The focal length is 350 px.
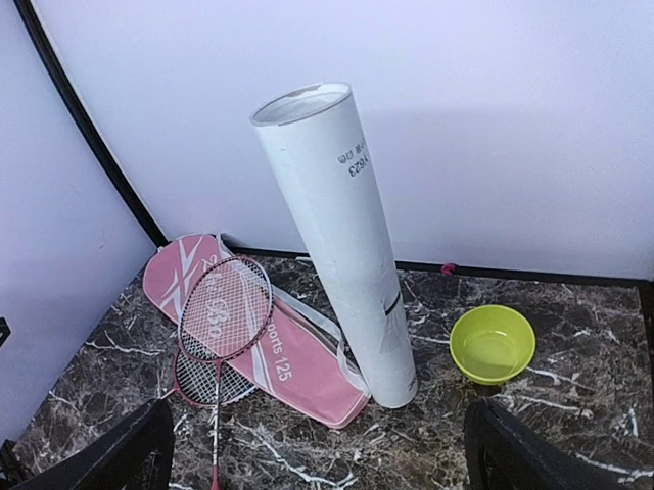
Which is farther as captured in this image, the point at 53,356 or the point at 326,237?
the point at 53,356

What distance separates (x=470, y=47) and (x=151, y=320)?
76.9cm

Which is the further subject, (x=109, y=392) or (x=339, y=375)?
(x=109, y=392)

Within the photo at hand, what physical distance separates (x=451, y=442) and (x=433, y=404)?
5.8 cm

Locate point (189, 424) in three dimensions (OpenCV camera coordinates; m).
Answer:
(-0.204, 0.286, 0.485)

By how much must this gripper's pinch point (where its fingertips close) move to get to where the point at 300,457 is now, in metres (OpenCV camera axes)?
(-0.022, 0.229, 0.312)

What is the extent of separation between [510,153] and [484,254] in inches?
7.65

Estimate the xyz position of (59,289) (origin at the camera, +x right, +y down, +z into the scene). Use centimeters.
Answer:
(-63.8, 10.9, 70.2)

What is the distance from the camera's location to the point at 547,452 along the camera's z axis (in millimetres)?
57

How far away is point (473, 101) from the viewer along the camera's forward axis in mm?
387

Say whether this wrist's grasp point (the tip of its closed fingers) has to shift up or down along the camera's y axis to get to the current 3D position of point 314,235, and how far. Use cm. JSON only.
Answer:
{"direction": "up", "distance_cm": 5.9}

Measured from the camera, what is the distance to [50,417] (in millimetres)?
557

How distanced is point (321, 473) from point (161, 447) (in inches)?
14.93

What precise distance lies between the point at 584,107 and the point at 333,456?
1.779 ft

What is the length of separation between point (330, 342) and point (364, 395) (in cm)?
11.6

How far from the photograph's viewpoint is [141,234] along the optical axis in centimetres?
92.8

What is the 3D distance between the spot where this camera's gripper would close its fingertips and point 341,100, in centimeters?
16.4

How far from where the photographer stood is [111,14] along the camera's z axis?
1.577 ft

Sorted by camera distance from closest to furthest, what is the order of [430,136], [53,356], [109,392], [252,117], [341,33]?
1. [252,117]
2. [341,33]
3. [430,136]
4. [109,392]
5. [53,356]

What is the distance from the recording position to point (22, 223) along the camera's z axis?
61.0 centimetres

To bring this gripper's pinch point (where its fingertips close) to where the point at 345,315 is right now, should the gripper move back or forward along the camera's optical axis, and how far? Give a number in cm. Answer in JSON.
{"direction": "forward", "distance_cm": 20.3}

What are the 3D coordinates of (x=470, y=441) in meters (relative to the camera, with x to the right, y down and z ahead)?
(0.047, 0.061, 0.090)

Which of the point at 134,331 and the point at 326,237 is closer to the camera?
the point at 326,237

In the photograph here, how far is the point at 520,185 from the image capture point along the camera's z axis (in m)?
0.433

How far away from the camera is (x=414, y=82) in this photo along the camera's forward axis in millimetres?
404

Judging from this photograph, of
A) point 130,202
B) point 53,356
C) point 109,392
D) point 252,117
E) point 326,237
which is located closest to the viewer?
point 252,117

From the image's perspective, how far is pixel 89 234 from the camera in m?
0.777
